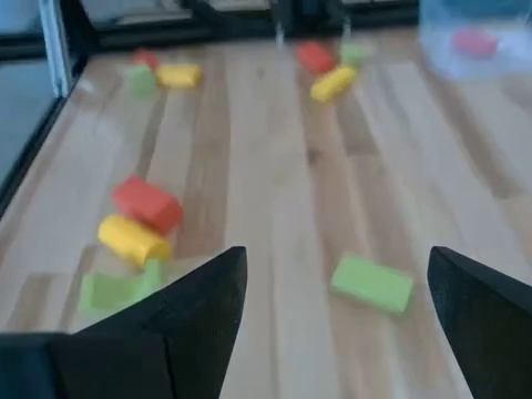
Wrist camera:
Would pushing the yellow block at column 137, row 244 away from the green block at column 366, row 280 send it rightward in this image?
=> No
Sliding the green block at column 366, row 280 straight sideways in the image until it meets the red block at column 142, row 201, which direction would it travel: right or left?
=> Left
